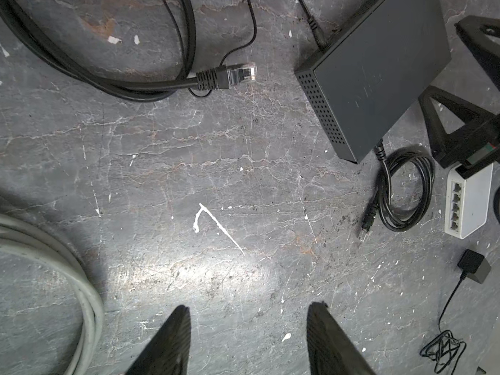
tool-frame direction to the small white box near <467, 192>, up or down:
down
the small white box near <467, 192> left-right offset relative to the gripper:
right 0.32 m
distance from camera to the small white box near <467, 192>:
0.35 m
